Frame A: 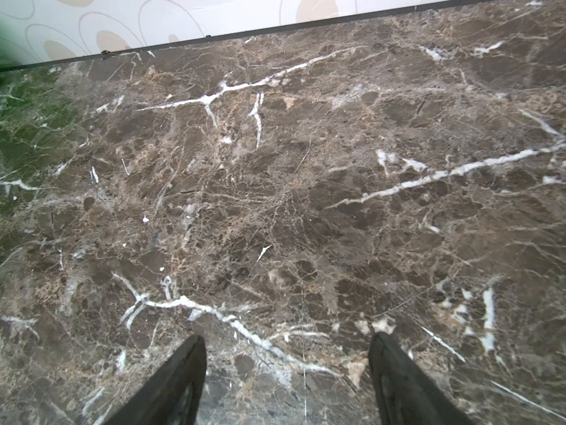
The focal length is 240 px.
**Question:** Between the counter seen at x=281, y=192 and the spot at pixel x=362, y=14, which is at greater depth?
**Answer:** the spot at pixel x=362, y=14

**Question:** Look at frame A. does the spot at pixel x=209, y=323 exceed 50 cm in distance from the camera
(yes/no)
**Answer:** no

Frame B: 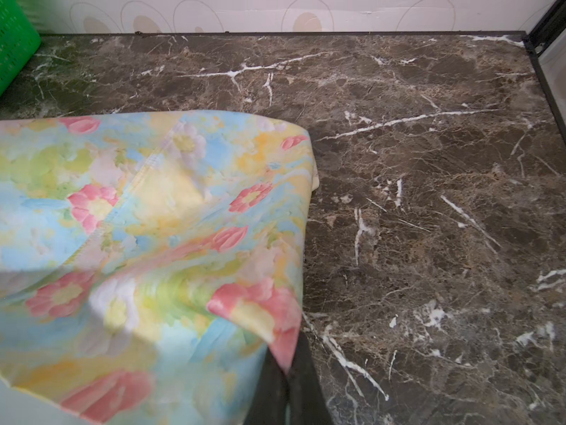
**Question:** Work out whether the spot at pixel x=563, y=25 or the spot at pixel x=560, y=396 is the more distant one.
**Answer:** the spot at pixel x=563, y=25

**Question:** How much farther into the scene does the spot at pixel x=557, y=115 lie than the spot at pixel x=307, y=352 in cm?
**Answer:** around 25.2 cm

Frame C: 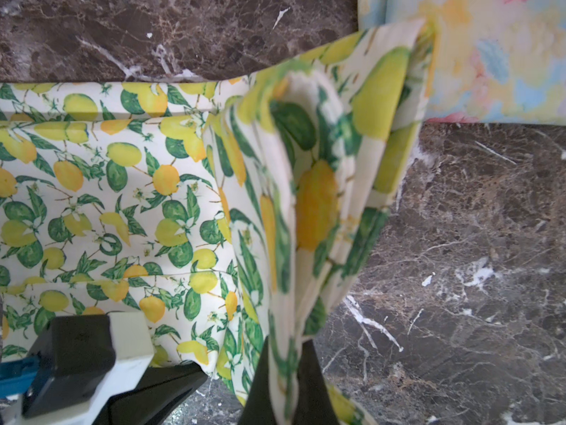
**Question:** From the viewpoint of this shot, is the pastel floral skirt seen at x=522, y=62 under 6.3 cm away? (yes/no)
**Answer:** no

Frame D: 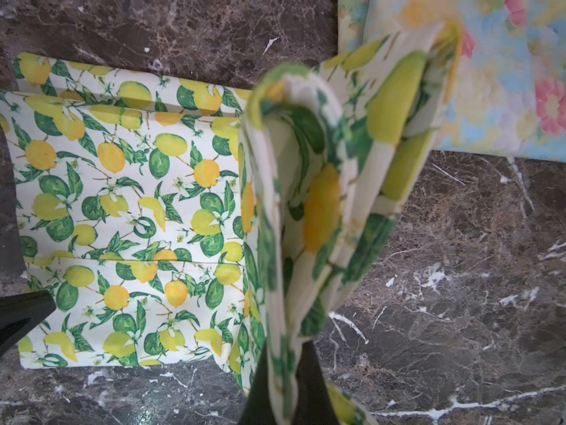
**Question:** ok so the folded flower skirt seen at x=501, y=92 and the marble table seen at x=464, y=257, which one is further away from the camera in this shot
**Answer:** the marble table

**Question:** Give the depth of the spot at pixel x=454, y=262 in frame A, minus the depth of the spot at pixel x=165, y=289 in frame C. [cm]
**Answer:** -4.2 cm

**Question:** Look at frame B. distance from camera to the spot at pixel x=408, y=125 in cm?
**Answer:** around 35.1 cm

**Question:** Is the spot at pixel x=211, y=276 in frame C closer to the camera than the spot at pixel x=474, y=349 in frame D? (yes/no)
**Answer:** yes

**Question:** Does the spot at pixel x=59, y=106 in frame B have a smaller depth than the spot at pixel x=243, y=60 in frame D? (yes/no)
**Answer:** no

